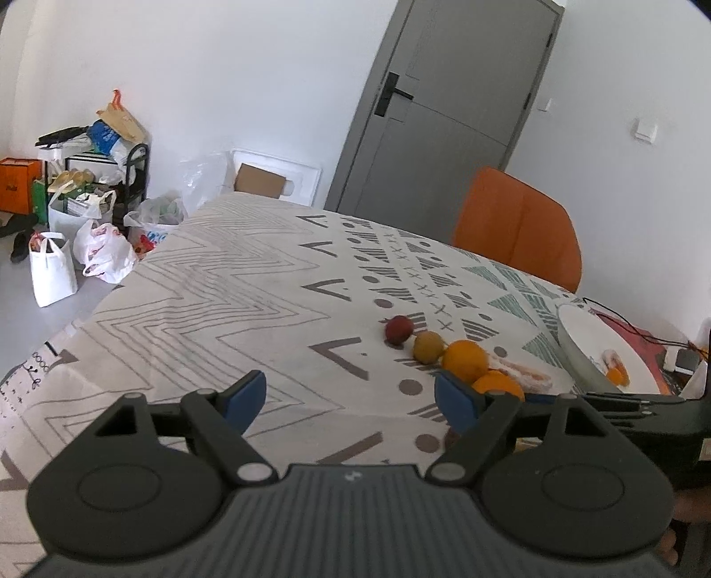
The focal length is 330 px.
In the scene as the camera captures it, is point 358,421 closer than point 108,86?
Yes

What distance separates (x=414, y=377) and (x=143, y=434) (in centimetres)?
20.5

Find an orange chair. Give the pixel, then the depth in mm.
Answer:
(516, 227), 818 mm

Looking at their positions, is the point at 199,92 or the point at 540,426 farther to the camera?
the point at 199,92

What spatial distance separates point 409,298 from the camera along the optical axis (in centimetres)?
33.1

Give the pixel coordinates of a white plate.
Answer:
(578,338)

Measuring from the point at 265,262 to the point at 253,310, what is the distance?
0.080 metres

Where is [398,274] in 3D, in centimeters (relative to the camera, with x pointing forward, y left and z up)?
(37.5, -5.2, 2.5)

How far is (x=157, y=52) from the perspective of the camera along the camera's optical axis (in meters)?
1.088

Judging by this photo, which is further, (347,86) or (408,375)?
(347,86)

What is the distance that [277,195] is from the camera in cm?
157.5

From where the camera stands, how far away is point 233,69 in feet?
4.039

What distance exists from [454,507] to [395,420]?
161 mm

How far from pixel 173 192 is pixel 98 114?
681 millimetres

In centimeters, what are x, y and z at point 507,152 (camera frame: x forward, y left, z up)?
(158.4, -86.4, 81.0)

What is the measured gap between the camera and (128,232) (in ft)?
4.335

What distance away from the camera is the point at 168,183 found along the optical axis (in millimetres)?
1491

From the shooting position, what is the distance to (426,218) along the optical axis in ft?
5.798

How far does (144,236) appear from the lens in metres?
1.311
